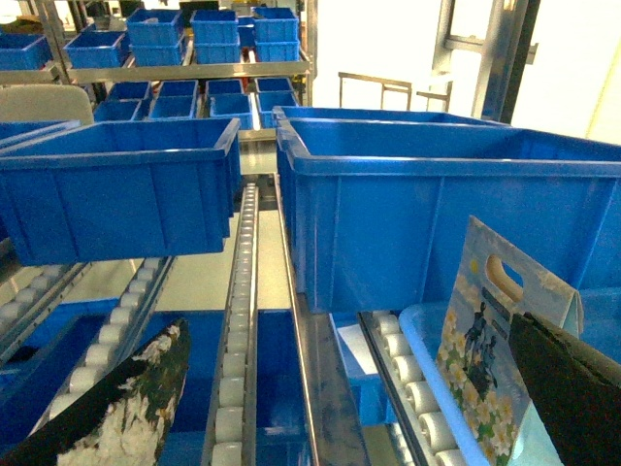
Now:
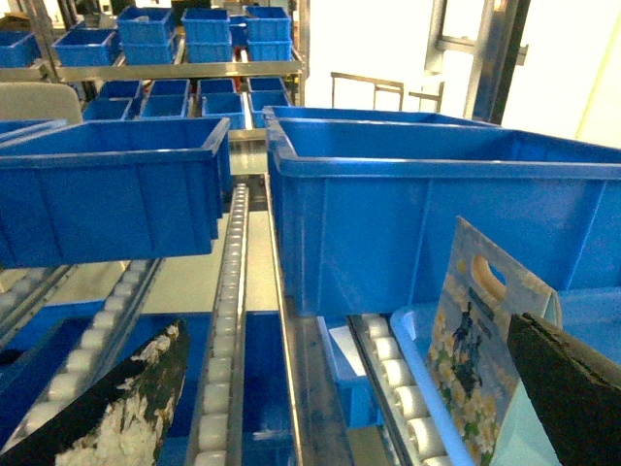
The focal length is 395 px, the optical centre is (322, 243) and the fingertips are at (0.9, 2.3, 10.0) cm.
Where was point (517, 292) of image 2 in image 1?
[536, 293]
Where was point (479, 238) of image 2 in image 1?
[494, 237]
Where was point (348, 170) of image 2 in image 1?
[360, 168]
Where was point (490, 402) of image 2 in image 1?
[506, 404]
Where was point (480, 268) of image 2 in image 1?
[494, 268]
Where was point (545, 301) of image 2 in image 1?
[567, 302]
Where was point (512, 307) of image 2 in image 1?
[531, 308]
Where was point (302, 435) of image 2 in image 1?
[316, 427]
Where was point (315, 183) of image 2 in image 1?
[328, 182]
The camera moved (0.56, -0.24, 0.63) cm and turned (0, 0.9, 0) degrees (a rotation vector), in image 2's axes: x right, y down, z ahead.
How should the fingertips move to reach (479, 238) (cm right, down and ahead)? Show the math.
Match in image 1: (494, 237)
Lens distortion: small
With the camera's turn undone = (494, 237) rotated by (0, -0.9, 0) degrees = (487, 237)
Parallax in x = 487 − 479 = 8 px, too small to triangulate
Depth ≈ 27.7 cm
Right of the camera = (x − centre x) × depth ÷ focal length = (479 − 322) × 27.7 ÷ 395 = 11.0 cm
Down from the camera = (y − centre y) × depth ÷ focal length = (238 − 243) × 27.7 ÷ 395 = -0.4 cm
Offset = (right, down, depth) − fingertips = (11.0, -0.4, 27.7) − (0.9, 2.3, 10.0) = (10.1, -2.7, 17.7) cm
Would the fingertips close on that exact spot? no
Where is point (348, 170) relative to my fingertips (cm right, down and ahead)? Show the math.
Match in image 1: (360, 168)
Lens distortion: small
With the camera's turn undone = (360, 168) rotated by (0, -0.9, 0) degrees = (354, 168)
Parallax in x = 354 − 348 = 6 px, too small to triangulate
Depth ≈ 34.6 cm
Right of the camera = (x − centre x) × depth ÷ focal length = (348 − 322) × 34.6 ÷ 395 = 2.3 cm
Down from the camera = (y − centre y) × depth ÷ focal length = (170 − 243) × 34.6 ÷ 395 = -6.4 cm
Offset = (right, down, depth) − fingertips = (2.3, -6.4, 34.6) − (0.9, 2.3, 10.0) = (1.4, -8.7, 24.6) cm
Would the fingertips close on that exact spot? no
